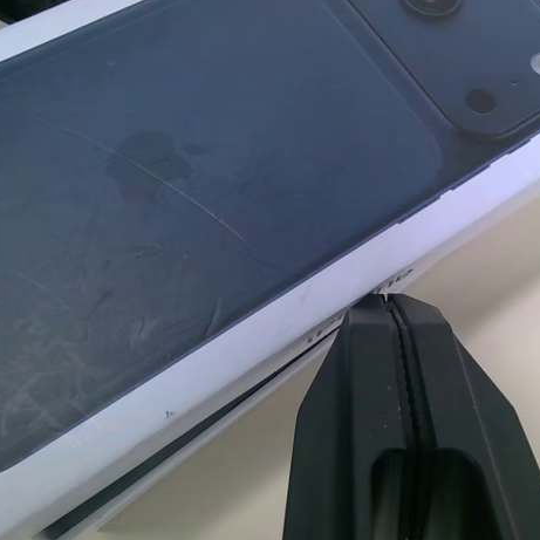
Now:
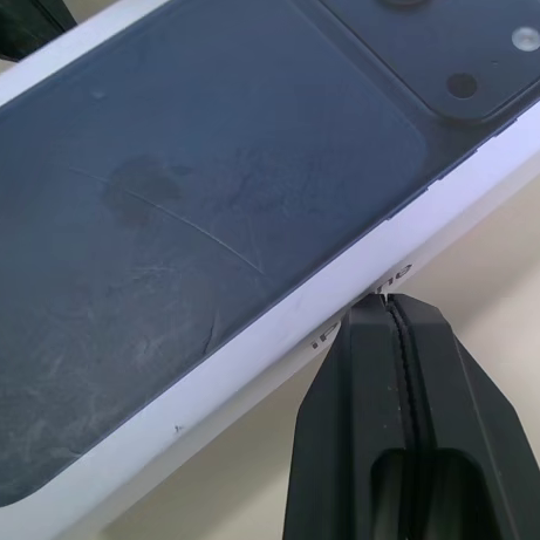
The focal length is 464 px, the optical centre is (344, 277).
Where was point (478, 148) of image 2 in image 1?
[491, 163]
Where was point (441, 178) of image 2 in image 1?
[453, 188]
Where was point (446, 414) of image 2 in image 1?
on the gripper
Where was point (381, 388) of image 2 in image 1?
on the gripper
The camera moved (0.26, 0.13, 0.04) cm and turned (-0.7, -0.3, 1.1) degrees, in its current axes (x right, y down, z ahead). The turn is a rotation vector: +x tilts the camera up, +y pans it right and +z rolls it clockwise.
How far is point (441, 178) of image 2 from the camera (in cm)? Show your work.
Match in image 1: (453, 188)
Lens distortion: small
Corrected for the turn = (453, 188) rotated by (0.7, 0.3, -1.1) degrees = (454, 180)
Shift in x = 454 − 441 = 13 px
Pixels from centre = 454 − 344 = 110 px
Depth = (focal length × move right − pixels from centre × move ahead) / shift = (464 × 0.26 − 110 × 0.04) / 13 = (120.64 − 4.4) / 13 = 116.24 / 13 = 8.9 cm
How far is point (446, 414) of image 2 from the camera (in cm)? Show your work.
Match in image 1: it moves with the camera, so can't triangulate
Depth ≈ 6.1 cm
